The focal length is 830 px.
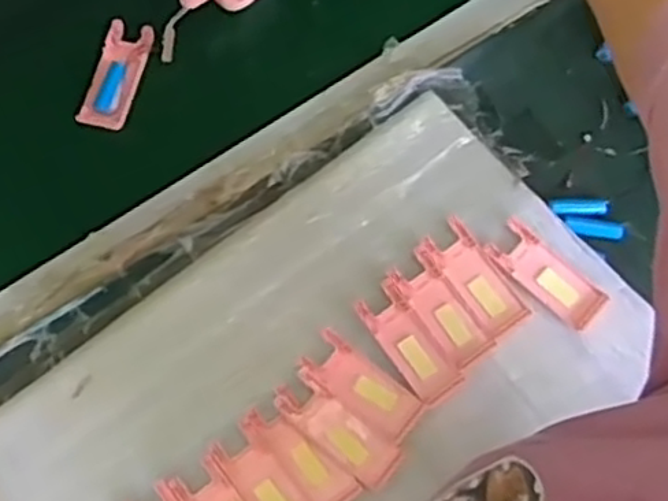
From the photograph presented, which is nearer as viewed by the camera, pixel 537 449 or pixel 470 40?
pixel 537 449

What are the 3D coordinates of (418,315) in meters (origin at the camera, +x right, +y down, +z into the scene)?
(0.069, 0.053, 0.680)

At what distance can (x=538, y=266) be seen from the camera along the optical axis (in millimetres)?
685

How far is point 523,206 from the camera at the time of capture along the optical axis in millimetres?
692

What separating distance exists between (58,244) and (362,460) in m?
0.338

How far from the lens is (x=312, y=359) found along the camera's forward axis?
0.676m

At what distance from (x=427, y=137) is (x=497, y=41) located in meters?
0.135

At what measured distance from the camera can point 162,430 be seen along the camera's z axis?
66.3cm

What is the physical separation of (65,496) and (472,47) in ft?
1.740

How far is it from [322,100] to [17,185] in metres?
0.280

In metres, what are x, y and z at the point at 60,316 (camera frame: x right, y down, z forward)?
(-0.225, 0.055, 0.695)

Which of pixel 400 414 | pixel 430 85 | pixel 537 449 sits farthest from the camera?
pixel 430 85

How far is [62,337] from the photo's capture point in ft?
2.284

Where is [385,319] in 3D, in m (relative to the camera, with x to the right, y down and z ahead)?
(0.042, 0.057, 0.680)

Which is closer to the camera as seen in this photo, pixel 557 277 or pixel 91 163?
pixel 557 277

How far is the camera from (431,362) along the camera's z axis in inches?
26.23

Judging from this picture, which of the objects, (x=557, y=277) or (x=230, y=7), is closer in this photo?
(x=557, y=277)

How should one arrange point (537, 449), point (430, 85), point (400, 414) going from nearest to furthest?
point (537, 449), point (400, 414), point (430, 85)

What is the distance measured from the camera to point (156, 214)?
0.707 m

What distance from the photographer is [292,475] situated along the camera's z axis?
65.7 cm

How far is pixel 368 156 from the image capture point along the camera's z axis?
0.715 metres

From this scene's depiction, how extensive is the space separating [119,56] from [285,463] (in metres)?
0.395

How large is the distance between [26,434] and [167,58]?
0.349 m
